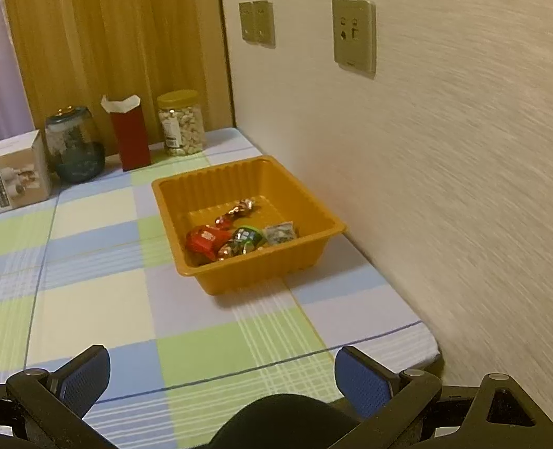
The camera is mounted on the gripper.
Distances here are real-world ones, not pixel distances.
distance between the point at (x=0, y=126) and the point at (x=323, y=365):
70.7 in
farther of the point at (x=401, y=431) and the point at (x=192, y=223):
The point at (x=192, y=223)
measured depth of the point at (x=323, y=365):
15.2 in
viewer distance to the point at (x=334, y=245):
22.0 in
the point at (x=117, y=375) vs the point at (x=219, y=170) nearer:
The point at (x=117, y=375)
depth to the point at (x=0, y=126):
56.7 in
the point at (x=192, y=223) / the point at (x=219, y=170) distance:
4.1 in
